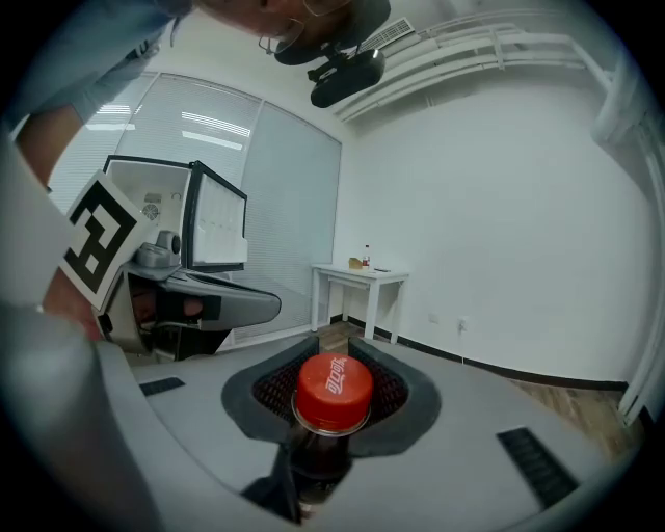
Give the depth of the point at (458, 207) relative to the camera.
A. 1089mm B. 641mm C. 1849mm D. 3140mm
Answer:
A. 1089mm
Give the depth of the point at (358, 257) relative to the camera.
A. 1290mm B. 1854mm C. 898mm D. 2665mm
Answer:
B. 1854mm
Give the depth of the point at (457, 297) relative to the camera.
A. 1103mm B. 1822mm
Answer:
A. 1103mm
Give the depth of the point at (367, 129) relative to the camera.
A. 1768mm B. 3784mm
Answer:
A. 1768mm
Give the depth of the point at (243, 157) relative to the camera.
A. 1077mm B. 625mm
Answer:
A. 1077mm
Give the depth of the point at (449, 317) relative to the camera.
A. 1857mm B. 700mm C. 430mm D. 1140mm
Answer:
D. 1140mm
